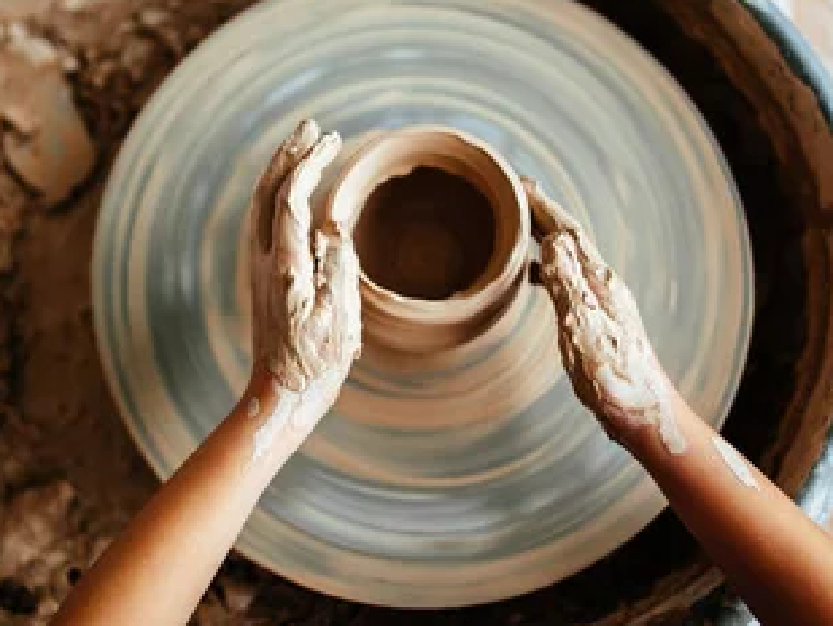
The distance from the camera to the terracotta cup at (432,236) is 665 millimeters.
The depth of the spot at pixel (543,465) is 661 millimeters.
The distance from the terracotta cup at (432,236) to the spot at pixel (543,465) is 113 millimeters.
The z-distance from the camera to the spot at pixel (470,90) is 691 millimeters.
